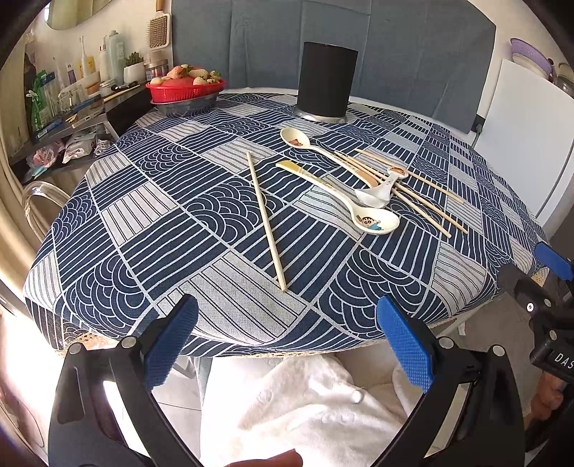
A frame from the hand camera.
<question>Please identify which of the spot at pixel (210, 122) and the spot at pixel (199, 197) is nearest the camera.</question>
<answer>The spot at pixel (199, 197)</answer>
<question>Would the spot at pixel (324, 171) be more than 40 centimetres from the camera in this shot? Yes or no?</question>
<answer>No</answer>
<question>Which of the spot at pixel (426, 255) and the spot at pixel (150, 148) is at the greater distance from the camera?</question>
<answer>The spot at pixel (150, 148)</answer>
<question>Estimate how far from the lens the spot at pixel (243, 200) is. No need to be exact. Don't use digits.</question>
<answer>Twenty-one centimetres</answer>
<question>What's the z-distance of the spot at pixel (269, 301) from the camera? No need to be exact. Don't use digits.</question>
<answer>Fourteen centimetres</answer>
